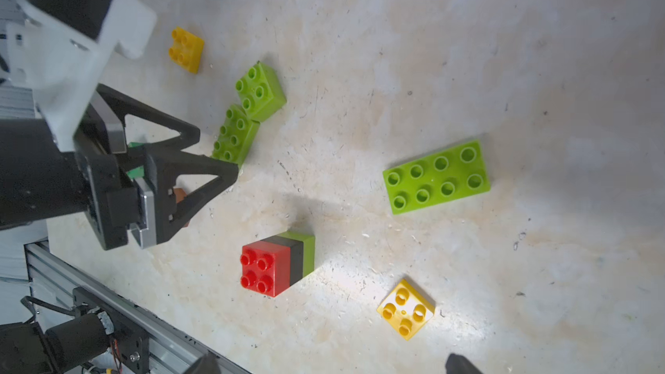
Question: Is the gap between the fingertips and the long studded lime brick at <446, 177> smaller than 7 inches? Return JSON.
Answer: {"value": true}

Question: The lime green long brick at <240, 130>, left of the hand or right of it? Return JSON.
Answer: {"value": "left"}

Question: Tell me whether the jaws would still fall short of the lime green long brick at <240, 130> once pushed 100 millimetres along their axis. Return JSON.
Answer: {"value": true}

